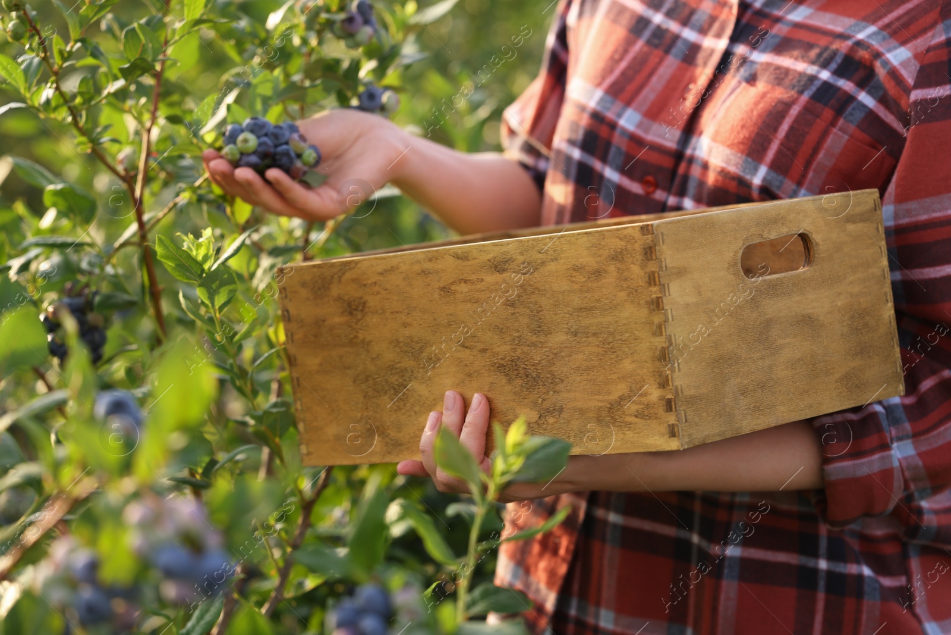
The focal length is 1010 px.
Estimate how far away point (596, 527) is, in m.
0.901
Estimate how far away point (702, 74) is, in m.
0.893
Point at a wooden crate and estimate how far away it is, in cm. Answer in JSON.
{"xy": [599, 328], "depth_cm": 71.0}
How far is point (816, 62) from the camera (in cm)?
81.7
